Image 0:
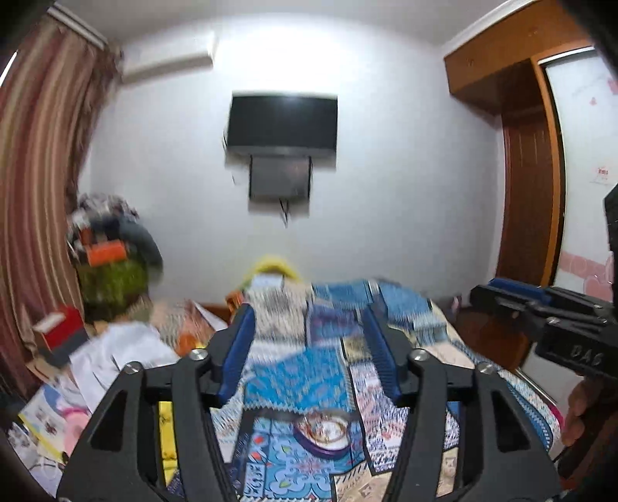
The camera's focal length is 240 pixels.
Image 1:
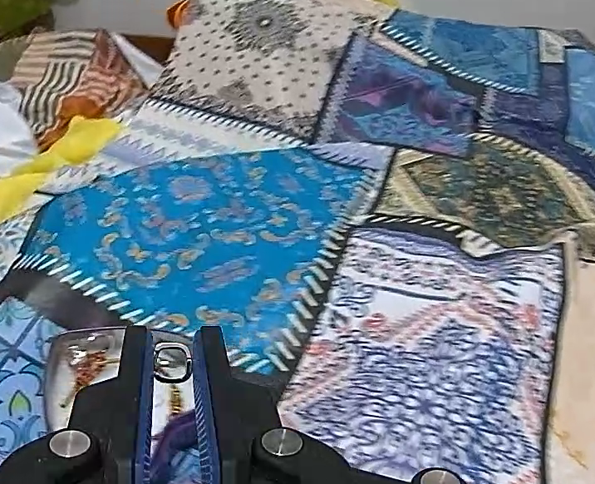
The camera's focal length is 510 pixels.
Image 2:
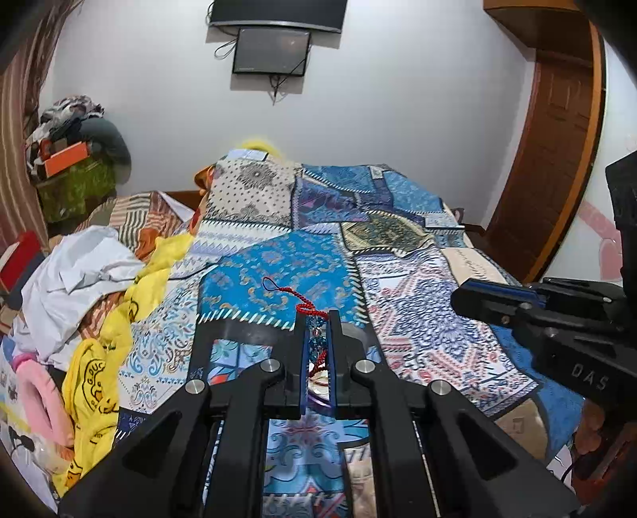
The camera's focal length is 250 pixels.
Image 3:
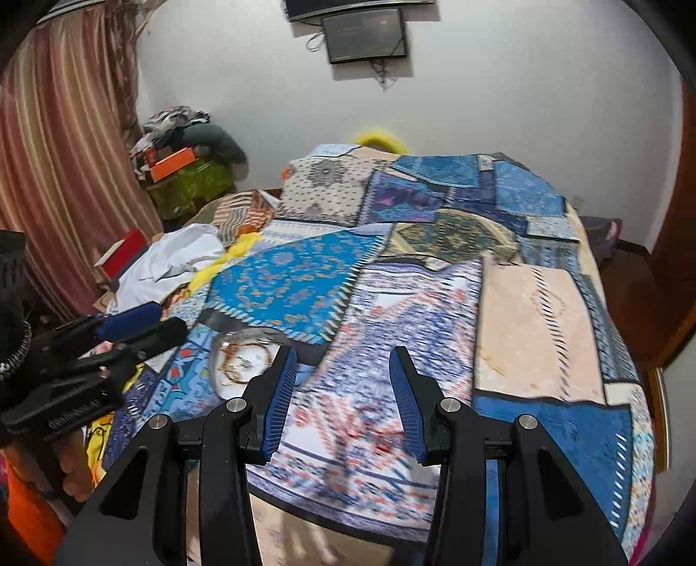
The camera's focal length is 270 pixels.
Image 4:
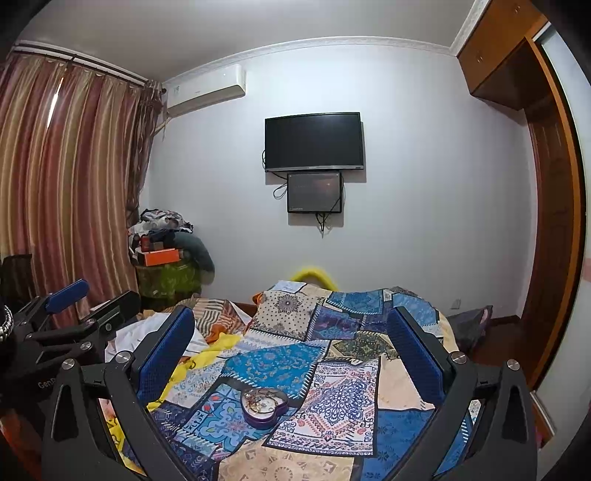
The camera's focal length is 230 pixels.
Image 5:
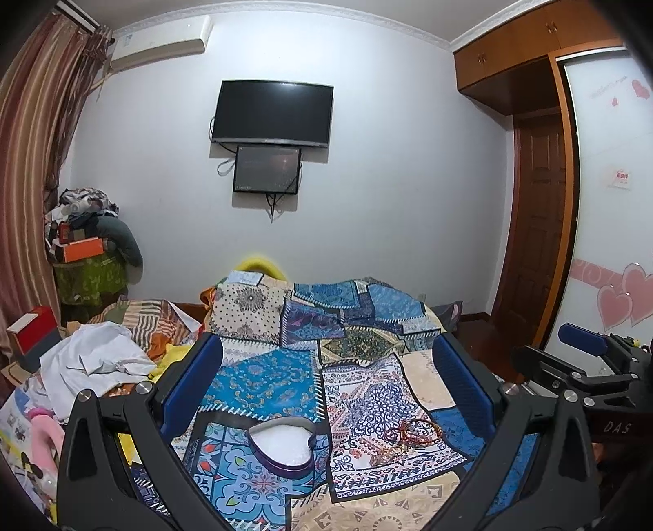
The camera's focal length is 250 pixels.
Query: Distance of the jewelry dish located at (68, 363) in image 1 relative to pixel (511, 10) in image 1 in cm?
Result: The distance of pixel (511, 10) in image 1 from the jewelry dish located at (68, 363) in image 1 is about 146 cm.
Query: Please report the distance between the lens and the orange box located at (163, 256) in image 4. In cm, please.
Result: From where the picture was taken, the orange box located at (163, 256) in image 4 is about 154 cm away.
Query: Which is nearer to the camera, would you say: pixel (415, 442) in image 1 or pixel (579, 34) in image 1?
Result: Comparing pixel (415, 442) in image 1 and pixel (579, 34) in image 1, the smaller distance from the camera belongs to pixel (415, 442) in image 1.
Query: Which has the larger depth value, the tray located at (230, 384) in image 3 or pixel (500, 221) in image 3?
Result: Of the tray located at (230, 384) in image 3 and pixel (500, 221) in image 3, the camera is farther from pixel (500, 221) in image 3.
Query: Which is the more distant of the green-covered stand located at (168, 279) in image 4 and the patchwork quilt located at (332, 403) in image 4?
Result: Of the two, the green-covered stand located at (168, 279) in image 4 and the patchwork quilt located at (332, 403) in image 4, the farther is the green-covered stand.
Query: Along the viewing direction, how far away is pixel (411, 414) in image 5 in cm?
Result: Looking through the camera, pixel (411, 414) in image 5 is about 33 cm away.
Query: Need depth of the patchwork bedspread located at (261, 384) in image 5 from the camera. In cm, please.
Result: The patchwork bedspread located at (261, 384) in image 5 sits 42 cm from the camera.
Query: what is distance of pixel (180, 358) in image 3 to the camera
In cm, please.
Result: From the lens, pixel (180, 358) in image 3 is about 31 cm away.
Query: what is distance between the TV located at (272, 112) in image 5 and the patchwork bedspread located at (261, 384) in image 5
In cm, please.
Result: A string stretched from the TV located at (272, 112) in image 5 to the patchwork bedspread located at (261, 384) in image 5 would measure 147 cm.
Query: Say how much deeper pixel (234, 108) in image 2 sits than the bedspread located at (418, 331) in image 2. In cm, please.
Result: Along the optical axis, pixel (234, 108) in image 2 is offset behind the bedspread located at (418, 331) in image 2 by 91 cm.
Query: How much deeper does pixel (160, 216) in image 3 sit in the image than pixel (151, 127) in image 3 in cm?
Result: The depth gap between pixel (151, 127) in image 3 and the farther pixel (160, 216) in image 3 is 34 cm.
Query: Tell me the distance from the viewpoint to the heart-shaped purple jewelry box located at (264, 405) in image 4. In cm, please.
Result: As far as I can tell, the heart-shaped purple jewelry box located at (264, 405) in image 4 is 37 cm from the camera.
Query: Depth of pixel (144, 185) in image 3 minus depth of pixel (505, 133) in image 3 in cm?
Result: With pixel (505, 133) in image 3 set to zero depth, pixel (144, 185) in image 3 sits at 29 cm.
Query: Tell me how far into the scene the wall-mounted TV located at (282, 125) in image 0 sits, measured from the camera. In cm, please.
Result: Relative to the camera, the wall-mounted TV located at (282, 125) in image 0 sits at a depth of 141 cm.
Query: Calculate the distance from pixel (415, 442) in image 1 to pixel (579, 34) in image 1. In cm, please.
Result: The Euclidean distance from pixel (415, 442) in image 1 to pixel (579, 34) in image 1 measures 79 cm.
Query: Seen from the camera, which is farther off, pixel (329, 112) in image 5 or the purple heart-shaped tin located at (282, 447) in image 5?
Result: Of the two, pixel (329, 112) in image 5 and the purple heart-shaped tin located at (282, 447) in image 5, the farther is pixel (329, 112) in image 5.
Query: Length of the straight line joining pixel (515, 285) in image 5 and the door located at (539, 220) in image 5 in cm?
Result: The actual distance between pixel (515, 285) in image 5 and the door located at (539, 220) in image 5 is close to 61 cm.
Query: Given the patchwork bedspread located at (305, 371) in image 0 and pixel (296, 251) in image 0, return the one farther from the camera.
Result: Between the patchwork bedspread located at (305, 371) in image 0 and pixel (296, 251) in image 0, the more distant from the lens is pixel (296, 251) in image 0.
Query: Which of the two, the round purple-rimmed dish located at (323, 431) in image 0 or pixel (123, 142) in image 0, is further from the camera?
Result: Of the two, the round purple-rimmed dish located at (323, 431) in image 0 and pixel (123, 142) in image 0, the farther is pixel (123, 142) in image 0.
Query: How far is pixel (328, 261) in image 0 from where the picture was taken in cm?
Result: Seen from the camera, pixel (328, 261) in image 0 lies at a depth of 170 cm.
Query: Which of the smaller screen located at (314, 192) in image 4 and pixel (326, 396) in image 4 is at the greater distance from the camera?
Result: Between the smaller screen located at (314, 192) in image 4 and pixel (326, 396) in image 4, the greater distance from the camera belongs to the smaller screen located at (314, 192) in image 4.
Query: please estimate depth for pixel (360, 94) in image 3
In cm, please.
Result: Seen from the camera, pixel (360, 94) in image 3 lies at a depth of 114 cm.
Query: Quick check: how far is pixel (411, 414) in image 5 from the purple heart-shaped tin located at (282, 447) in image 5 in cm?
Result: The purple heart-shaped tin located at (282, 447) in image 5 lies at a distance from pixel (411, 414) in image 5 of about 20 cm.
